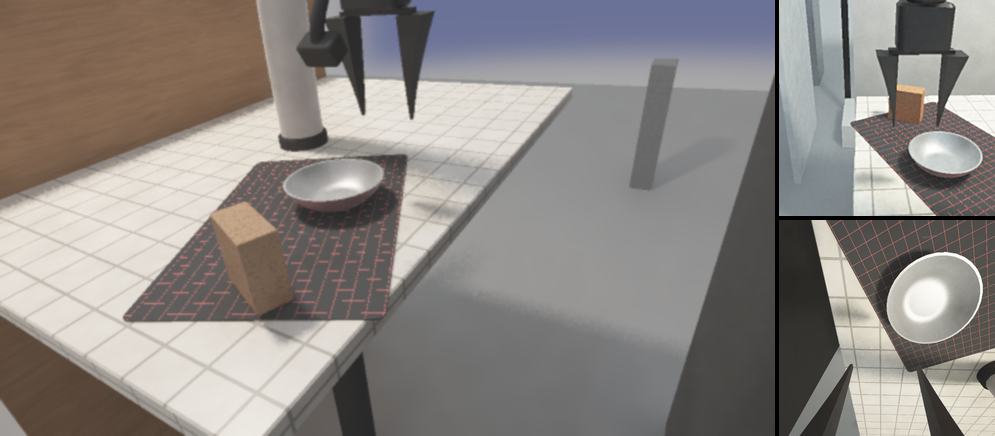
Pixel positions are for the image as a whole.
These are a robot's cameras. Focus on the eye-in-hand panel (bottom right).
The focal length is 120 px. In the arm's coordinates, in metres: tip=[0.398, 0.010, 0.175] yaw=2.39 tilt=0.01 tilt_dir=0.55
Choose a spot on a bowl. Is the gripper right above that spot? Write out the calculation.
Bowl: at (934, 298)
Spot straight below the gripper: (886, 320)
Offset right in the picture ≈ 0.079 m
Offset up in the picture ≈ 0.045 m
Picture right, in the arm's axes = (cos(yaw), sin(yaw)) = (cos(2.39), sin(2.39)) = (-0.731, 0.683)
Picture up, in the arm's axes = (-sin(yaw), cos(yaw)) = (-0.683, -0.731)
Move = offset right × picture right + offset up × picture up = 0.079 × (-0.731, 0.683) + 0.045 × (-0.683, -0.731) = (-0.088, 0.021) m
Goal = tip + move = (0.398, 0.010) + (-0.088, 0.021) = (0.310, 0.031) m
Distance to move = √((-0.088)² + 0.021²) = 0.090 m
Lined up (within 0.02 m)? 0.090 ≥ 0.02, so no
